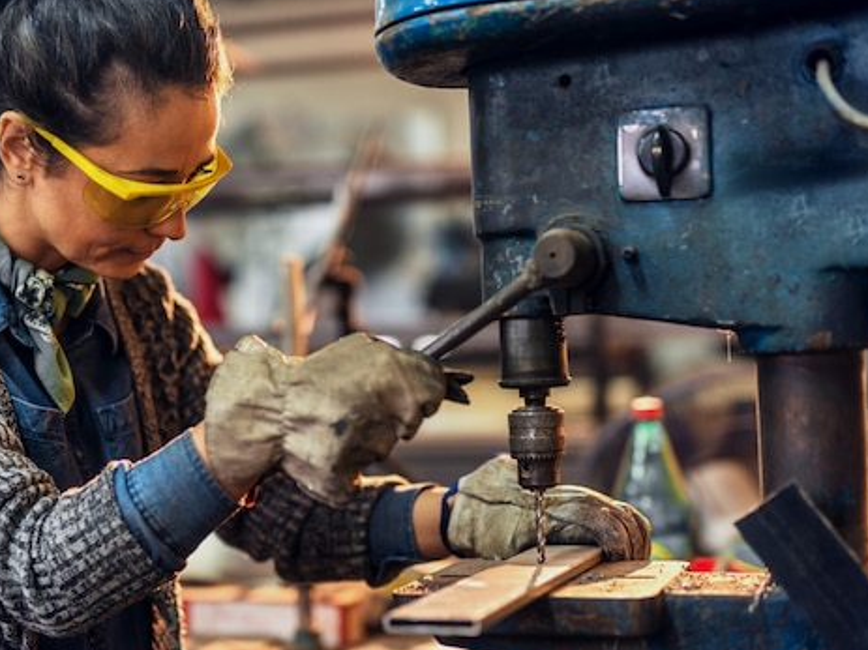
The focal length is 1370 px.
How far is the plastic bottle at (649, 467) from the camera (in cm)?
206.1
